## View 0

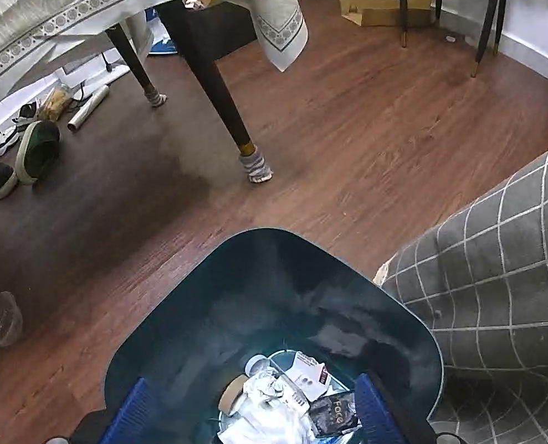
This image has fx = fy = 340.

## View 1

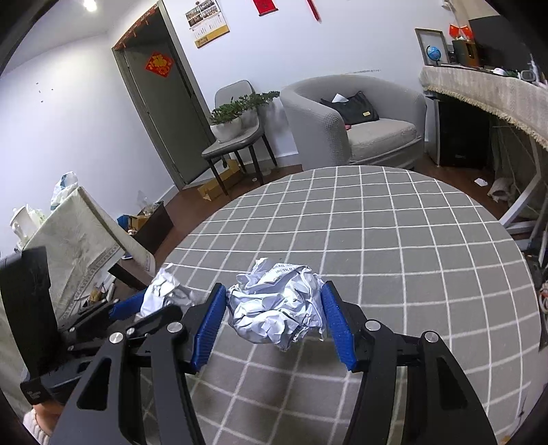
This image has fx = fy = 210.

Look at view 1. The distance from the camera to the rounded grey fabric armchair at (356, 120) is 1.029 meters.
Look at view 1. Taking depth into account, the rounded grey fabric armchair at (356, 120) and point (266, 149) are 0.819 meters apart.
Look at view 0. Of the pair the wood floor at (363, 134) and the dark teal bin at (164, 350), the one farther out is the wood floor.
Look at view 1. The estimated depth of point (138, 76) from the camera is 1.482 meters.
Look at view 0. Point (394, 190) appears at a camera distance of 0.687 meters.
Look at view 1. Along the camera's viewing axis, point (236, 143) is 1.218 meters out.
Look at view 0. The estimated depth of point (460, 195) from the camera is 0.666 meters.
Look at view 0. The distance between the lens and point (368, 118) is 0.844 meters.
